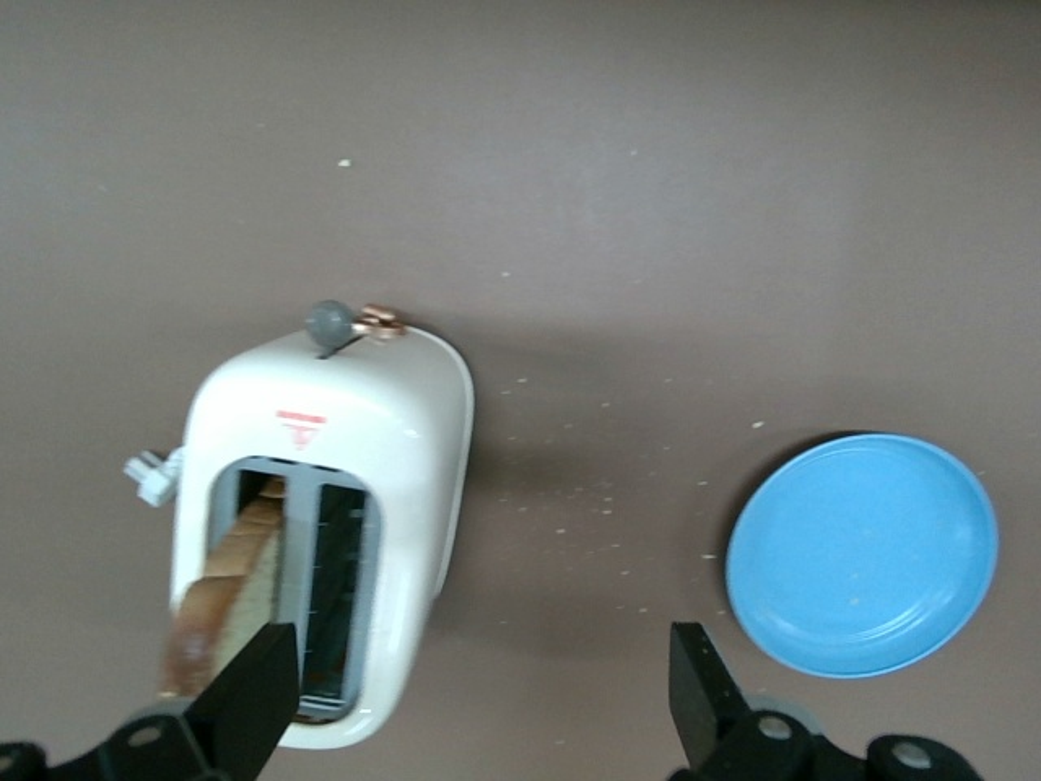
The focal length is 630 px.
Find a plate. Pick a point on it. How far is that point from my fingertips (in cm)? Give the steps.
Where the fingertips would meet: at (486, 636), depth ≈ 16.4 cm
Plate: at (862, 557), depth ≈ 48.7 cm
Ahead = object depth - fingertip depth = 48.7 - 16.4 = 32.3 cm
Right of the fingertips ≈ 27.2 cm
Down from the fingertips ≈ 6.2 cm
Distance = √(ahead² + right² + down²) = √(32.3² + 27.2² + 6.2²) = 42.7 cm
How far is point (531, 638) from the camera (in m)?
0.512
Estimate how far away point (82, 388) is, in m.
0.471
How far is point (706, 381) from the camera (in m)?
0.464
